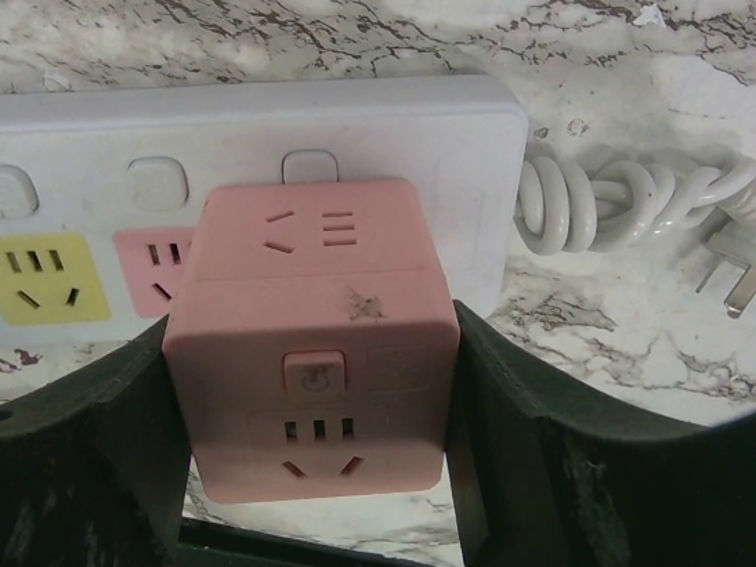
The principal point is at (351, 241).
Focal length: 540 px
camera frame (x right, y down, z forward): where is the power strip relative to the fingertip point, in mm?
(-76, -30, 1)
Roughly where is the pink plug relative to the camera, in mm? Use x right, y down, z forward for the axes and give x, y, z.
(-7, 18, 105)
